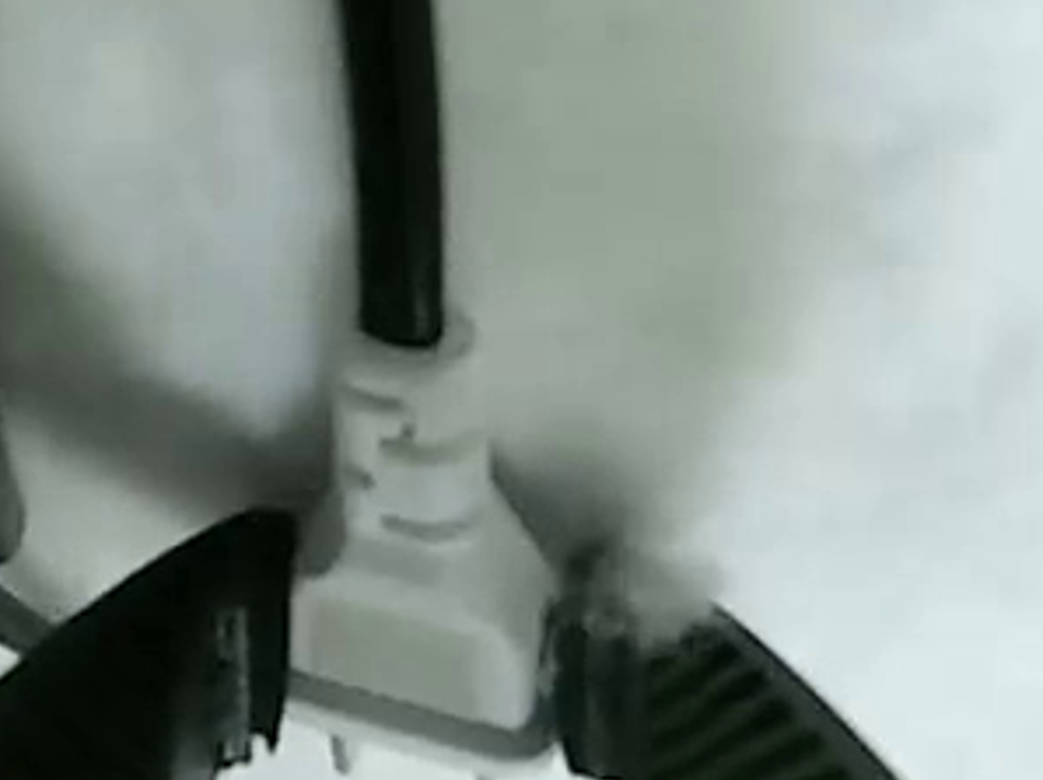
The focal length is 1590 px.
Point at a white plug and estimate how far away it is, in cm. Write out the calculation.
Position in the image: (425, 585)
Edges: (302, 561), (544, 561)
Size in the image = 544 - 302 = 242 px
True size ~ 1.8 cm
Distance = focal length * true size / size in the image = 1590 * 1.8 / 242 = 11.8 cm
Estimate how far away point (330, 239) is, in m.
0.10
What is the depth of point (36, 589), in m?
0.14
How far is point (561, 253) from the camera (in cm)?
9.3
